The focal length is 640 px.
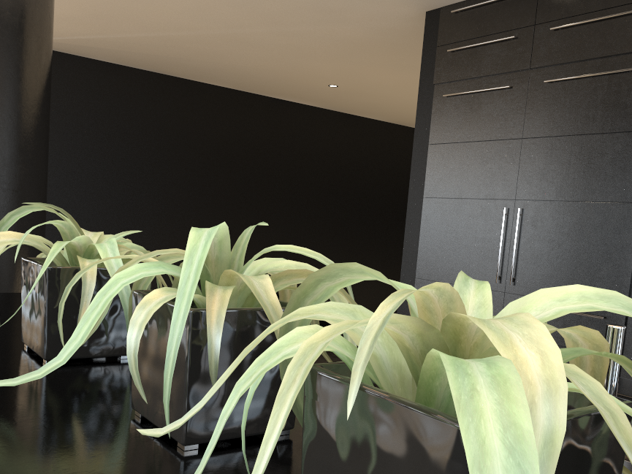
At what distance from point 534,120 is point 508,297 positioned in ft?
3.25

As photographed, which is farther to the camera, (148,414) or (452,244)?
(452,244)

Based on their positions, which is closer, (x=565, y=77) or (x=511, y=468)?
(x=511, y=468)

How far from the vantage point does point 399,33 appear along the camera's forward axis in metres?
4.90

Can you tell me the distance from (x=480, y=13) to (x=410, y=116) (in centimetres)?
438

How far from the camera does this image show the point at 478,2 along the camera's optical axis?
3991 mm

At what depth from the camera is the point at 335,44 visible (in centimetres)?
532

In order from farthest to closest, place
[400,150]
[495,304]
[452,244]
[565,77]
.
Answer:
1. [400,150]
2. [452,244]
3. [495,304]
4. [565,77]

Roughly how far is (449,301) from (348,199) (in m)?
8.22

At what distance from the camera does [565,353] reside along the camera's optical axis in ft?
1.41

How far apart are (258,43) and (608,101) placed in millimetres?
3035

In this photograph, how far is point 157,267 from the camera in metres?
0.71

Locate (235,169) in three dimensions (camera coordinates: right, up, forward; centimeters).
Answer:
(-93, 77, 752)

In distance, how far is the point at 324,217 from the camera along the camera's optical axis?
8.35 m

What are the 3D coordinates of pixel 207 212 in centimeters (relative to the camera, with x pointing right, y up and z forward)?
(-123, 27, 733)

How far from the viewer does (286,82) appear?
6910 millimetres

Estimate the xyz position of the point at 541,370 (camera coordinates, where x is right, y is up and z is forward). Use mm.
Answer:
(110, -65, 314)

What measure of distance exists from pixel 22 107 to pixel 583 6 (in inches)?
109

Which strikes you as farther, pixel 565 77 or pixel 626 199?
pixel 565 77

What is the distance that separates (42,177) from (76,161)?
3.79 metres

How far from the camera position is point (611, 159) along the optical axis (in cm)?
327

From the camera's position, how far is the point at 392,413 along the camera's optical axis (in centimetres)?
36

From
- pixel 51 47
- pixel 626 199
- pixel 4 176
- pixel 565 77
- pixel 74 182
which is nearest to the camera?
pixel 4 176
